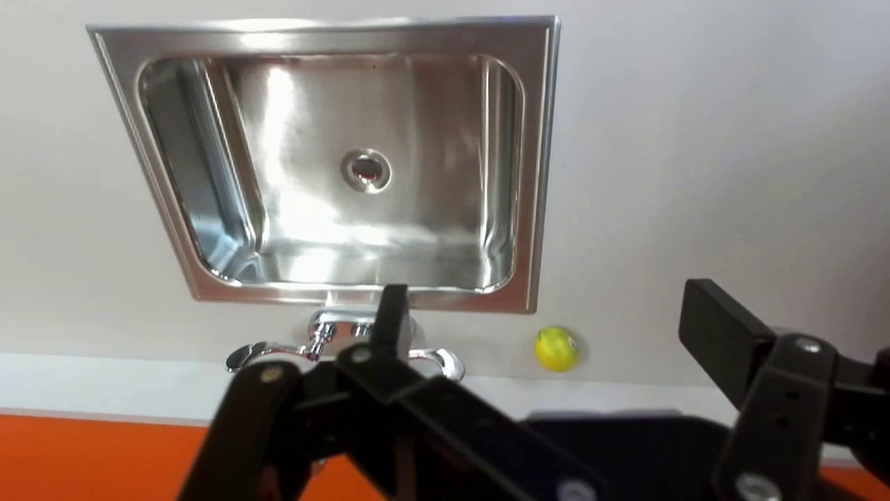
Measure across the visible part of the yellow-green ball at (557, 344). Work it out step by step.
Actual span ≈ 6.0 cm
Edge pixels: (557, 325), (557, 372)
Span in the image = 372 − 325 = 47 px
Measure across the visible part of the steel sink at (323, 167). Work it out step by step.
Actual span ≈ 48.2 cm
Edge pixels: (142, 170), (548, 164)
Span in the image = √((548 − 142)² + (170 − 164)²) = 406 px
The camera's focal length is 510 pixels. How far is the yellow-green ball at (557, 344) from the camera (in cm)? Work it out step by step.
Depth = focal length × actual span / span in the image = 510 × 6.0 / 47 = 65.1 cm
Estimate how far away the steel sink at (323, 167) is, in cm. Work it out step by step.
Depth = focal length × actual span / span in the image = 510 × 48.2 / 406 = 60.5 cm
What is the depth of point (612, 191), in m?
0.575
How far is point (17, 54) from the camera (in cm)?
55.2
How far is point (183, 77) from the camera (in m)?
0.613
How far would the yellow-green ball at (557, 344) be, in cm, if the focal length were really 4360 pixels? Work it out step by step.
Depth = focal length × actual span / span in the image = 4360 × 6.0 / 47 = 556.6 cm
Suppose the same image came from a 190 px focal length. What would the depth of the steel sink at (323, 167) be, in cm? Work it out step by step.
Depth = focal length × actual span / span in the image = 190 × 48.2 / 406 = 22.6 cm
